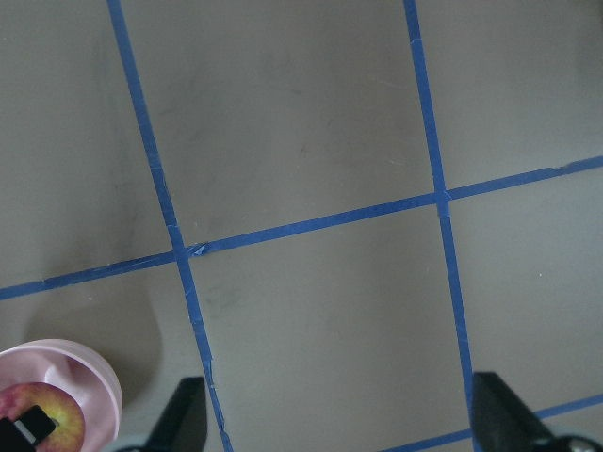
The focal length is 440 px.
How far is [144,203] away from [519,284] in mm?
348

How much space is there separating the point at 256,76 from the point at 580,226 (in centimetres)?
32.5

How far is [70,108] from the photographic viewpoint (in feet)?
1.15

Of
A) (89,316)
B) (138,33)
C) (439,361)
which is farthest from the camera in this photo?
(439,361)

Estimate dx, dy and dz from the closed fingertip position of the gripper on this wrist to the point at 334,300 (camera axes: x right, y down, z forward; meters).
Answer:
(0.017, 0.009, 0.235)

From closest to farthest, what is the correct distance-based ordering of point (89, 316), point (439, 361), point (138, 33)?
1. point (138, 33)
2. point (89, 316)
3. point (439, 361)

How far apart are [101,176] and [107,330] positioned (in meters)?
0.14

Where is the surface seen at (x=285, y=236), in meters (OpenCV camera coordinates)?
(-0.016, 0.008, 0.383)

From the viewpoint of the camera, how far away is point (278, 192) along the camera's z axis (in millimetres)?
377

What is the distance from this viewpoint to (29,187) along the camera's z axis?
0.36 m

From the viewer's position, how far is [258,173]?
37.3cm

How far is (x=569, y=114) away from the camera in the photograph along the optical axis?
1.270 ft

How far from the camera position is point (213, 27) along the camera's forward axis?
0.35m

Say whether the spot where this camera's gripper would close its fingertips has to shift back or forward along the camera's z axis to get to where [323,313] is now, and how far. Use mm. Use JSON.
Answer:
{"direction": "forward", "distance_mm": 236}

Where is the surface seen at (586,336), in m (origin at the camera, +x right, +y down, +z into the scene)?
(0.277, 0.107, 0.426)

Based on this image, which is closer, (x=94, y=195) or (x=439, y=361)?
(x=94, y=195)

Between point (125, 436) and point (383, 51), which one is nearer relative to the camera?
point (383, 51)

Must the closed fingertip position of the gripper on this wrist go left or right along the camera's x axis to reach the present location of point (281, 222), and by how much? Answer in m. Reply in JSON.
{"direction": "left", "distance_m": 0.031}

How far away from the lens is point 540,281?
411 mm

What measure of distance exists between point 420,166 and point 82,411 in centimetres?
34.0

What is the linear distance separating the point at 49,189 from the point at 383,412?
360 mm

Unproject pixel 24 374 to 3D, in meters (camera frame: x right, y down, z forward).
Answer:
(-0.231, 0.122, 0.361)

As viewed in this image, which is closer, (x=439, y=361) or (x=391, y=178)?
(x=391, y=178)

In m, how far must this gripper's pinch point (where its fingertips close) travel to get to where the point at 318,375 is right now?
0.26

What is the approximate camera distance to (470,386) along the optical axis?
0.42 meters

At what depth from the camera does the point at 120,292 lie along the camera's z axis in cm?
38.0
